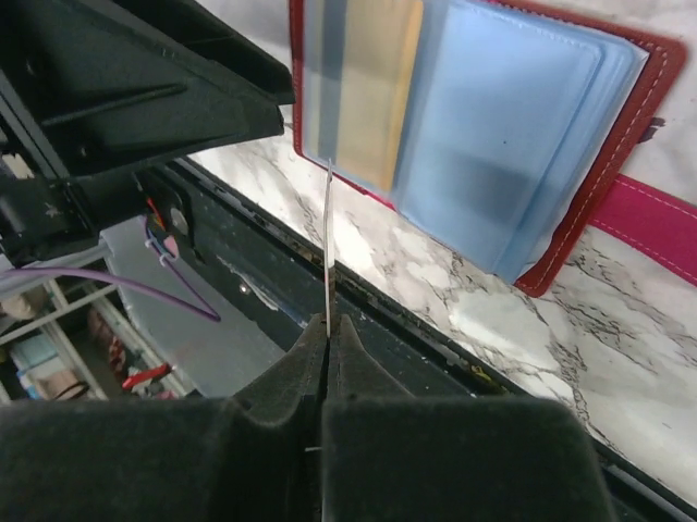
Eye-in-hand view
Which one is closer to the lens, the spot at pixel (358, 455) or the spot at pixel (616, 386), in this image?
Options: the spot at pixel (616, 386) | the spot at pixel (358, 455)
the spot at pixel (358, 455)
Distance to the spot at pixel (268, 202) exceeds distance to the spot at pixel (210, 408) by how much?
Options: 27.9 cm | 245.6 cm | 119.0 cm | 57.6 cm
27.9 cm
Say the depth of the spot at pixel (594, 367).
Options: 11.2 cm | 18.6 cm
18.6 cm
